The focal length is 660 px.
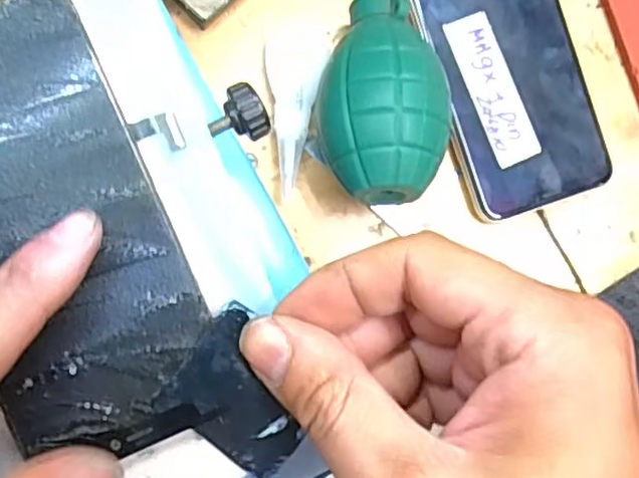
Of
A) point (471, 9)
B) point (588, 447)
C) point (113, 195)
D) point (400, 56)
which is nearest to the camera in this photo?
point (588, 447)

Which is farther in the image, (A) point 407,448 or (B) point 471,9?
(B) point 471,9

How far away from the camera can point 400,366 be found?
0.653 feet

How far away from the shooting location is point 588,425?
142 mm

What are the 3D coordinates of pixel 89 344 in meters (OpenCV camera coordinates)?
(-0.063, 0.029, 0.183)

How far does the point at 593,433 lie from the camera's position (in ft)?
0.467

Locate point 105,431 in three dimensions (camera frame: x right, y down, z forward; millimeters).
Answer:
(-59, 53, 183)

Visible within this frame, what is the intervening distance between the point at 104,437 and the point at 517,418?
0.363 feet

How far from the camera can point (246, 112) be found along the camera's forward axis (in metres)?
0.204

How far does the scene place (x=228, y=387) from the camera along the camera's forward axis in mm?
187

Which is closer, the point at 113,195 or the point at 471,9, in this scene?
the point at 113,195

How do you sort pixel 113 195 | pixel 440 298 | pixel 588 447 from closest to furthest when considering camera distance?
1. pixel 588 447
2. pixel 440 298
3. pixel 113 195

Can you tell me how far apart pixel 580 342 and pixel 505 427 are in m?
0.025

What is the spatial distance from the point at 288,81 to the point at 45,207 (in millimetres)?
163

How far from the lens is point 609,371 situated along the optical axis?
14.6cm

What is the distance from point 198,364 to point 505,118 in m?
0.216

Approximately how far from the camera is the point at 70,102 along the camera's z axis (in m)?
0.183

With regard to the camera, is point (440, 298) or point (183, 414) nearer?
point (440, 298)

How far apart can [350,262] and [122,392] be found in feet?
0.239

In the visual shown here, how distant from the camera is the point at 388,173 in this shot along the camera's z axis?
0.279 meters

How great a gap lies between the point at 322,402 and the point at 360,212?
0.587 ft

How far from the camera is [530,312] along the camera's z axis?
0.152 metres

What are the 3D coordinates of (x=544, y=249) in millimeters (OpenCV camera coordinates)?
(118, 6, 348)
